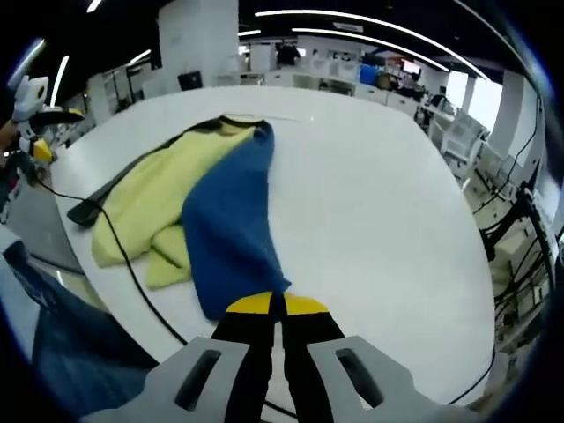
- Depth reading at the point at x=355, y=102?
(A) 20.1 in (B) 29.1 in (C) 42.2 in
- B
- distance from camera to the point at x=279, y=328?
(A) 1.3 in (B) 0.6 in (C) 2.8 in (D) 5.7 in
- D
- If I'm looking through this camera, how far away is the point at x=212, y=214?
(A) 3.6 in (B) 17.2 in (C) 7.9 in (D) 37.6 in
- C
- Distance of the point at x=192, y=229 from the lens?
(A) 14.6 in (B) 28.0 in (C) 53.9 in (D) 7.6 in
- D
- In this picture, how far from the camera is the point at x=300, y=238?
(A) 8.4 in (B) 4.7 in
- A
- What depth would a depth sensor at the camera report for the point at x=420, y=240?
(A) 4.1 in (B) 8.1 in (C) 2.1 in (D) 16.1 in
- B
